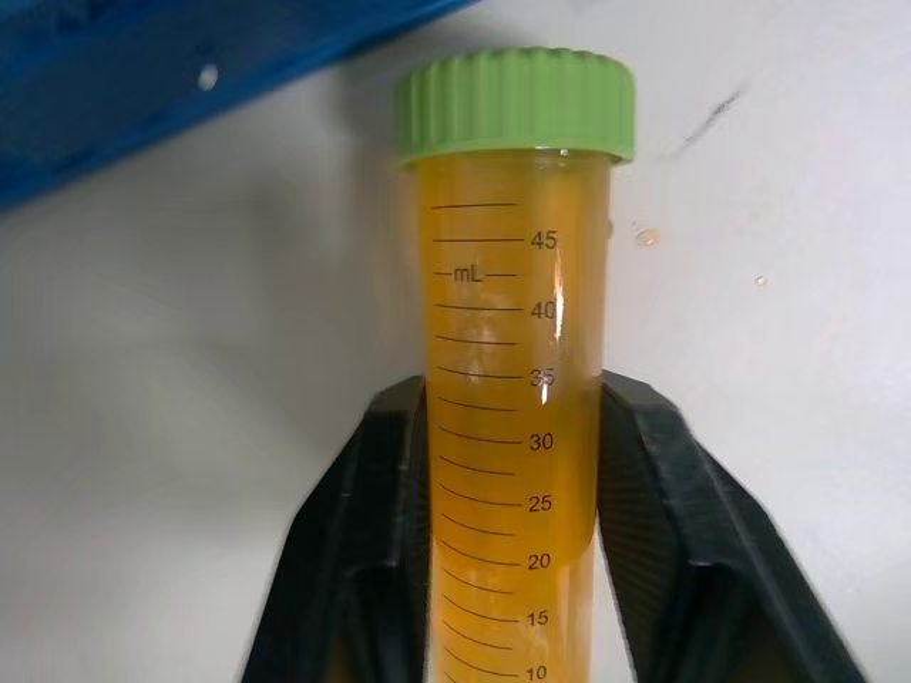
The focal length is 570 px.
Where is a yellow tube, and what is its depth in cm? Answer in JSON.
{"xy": [514, 221], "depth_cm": 7.6}
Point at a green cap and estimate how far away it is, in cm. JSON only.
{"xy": [517, 98], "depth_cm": 7.1}
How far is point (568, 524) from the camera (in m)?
0.09
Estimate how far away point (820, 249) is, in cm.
10.7
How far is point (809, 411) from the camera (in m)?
0.11
